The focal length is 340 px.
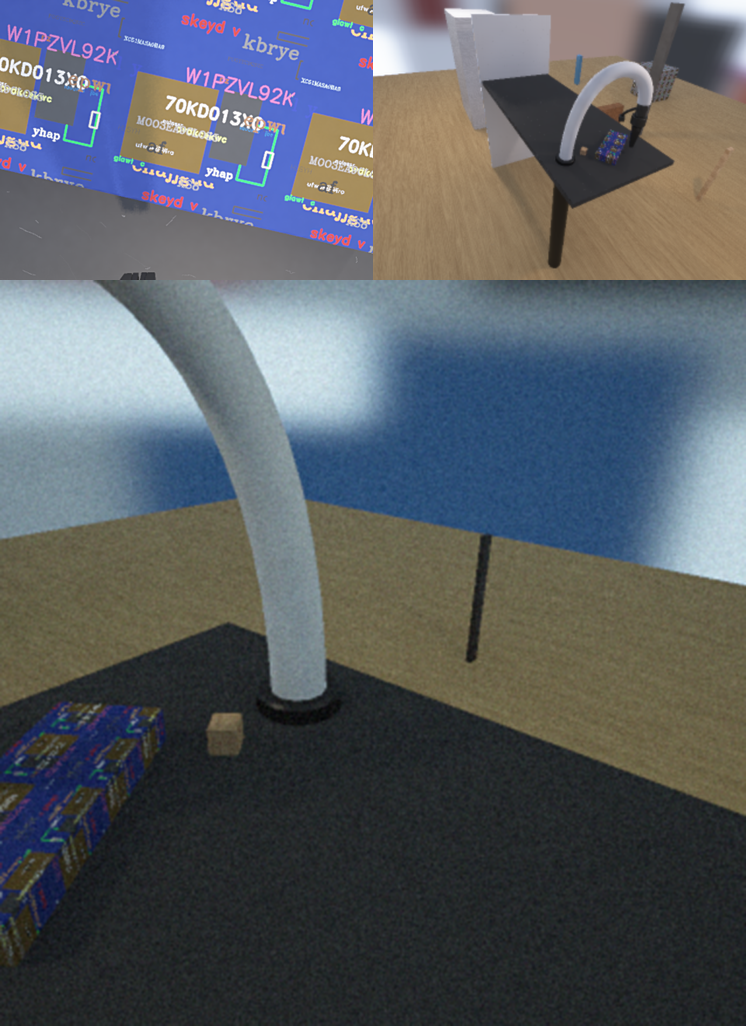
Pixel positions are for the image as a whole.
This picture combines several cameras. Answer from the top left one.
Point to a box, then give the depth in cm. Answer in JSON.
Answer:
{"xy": [202, 107], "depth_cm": 12.4}

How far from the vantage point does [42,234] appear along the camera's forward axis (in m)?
0.16

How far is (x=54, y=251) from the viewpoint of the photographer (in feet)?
0.54

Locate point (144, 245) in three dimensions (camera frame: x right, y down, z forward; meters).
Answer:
(-0.021, 0.051, 0.166)

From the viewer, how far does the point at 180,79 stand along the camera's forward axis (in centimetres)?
12.3

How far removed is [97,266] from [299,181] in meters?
0.10

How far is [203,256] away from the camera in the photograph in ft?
0.55

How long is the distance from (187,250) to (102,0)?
11.7 cm

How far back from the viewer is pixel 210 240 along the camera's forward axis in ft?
0.54

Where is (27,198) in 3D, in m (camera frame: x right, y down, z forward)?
(-0.076, 0.028, 0.162)

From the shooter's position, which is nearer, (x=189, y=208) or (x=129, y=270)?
(x=189, y=208)

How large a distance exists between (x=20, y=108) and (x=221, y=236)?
4.17 inches

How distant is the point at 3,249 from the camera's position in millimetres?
165

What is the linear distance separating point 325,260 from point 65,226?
127 millimetres

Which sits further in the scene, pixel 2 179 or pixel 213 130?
pixel 2 179

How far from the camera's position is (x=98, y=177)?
4.97 inches

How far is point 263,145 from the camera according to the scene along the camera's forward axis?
126 mm
